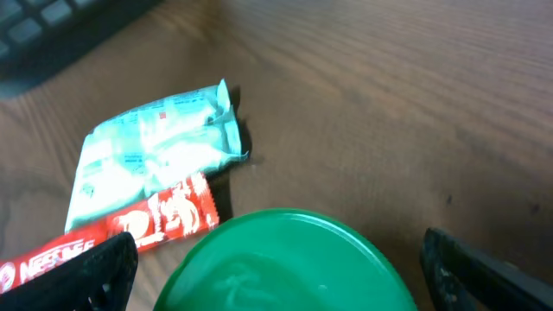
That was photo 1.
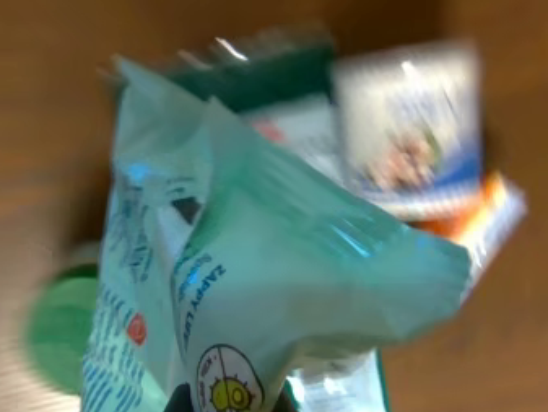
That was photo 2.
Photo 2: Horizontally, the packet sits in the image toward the right.
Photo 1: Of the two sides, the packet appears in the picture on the left.
